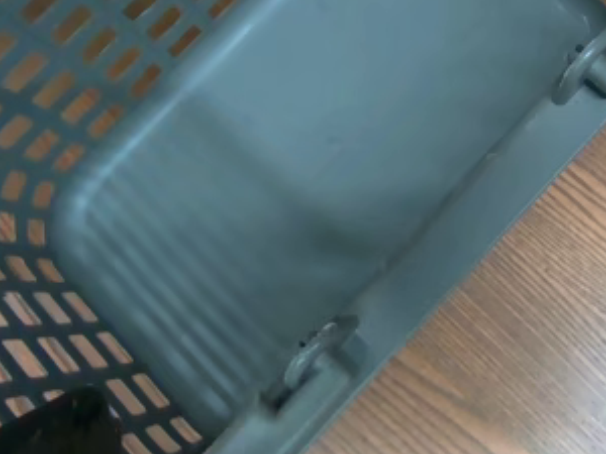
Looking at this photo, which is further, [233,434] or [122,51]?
[122,51]

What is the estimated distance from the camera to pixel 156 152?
47.3 cm

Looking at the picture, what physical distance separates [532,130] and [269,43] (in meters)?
0.340

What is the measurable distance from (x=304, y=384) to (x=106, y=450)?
65 millimetres

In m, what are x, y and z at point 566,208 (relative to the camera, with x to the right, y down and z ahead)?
(0.170, -0.011, 0.402)

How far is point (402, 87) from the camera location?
1.413 ft

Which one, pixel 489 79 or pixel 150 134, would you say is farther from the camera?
pixel 150 134

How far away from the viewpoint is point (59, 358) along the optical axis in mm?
383

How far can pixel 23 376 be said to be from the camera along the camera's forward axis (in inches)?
13.83

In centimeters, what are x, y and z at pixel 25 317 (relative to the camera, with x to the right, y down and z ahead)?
(-14.5, 4.8, 39.3)

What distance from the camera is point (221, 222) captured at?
1.482 feet

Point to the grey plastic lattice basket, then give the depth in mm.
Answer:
[338, 176], 435 mm

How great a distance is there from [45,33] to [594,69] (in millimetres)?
328

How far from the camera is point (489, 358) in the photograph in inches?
15.87

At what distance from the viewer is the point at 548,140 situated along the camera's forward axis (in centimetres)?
14.8

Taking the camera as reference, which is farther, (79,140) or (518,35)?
(79,140)

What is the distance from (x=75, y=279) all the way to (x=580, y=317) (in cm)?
32.5

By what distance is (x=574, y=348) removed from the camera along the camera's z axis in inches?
15.24
